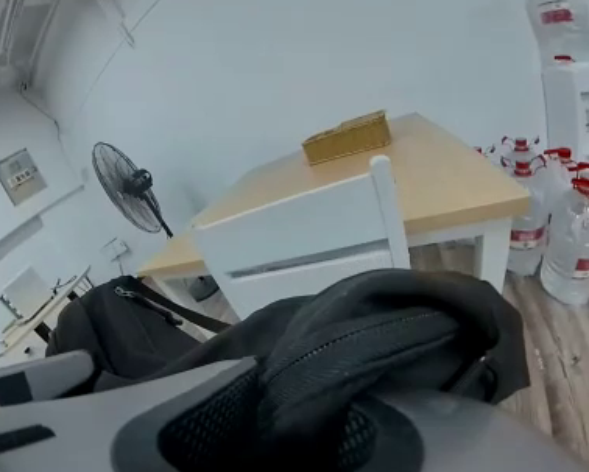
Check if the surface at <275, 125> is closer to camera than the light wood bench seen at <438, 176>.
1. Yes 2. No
2
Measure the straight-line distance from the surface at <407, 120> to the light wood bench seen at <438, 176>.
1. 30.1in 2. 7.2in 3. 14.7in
1
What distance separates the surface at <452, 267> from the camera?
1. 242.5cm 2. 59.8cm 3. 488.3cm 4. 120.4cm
4
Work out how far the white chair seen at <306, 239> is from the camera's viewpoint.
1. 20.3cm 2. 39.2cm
2
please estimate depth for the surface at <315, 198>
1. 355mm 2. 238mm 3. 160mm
1
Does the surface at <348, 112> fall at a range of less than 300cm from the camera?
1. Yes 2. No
1
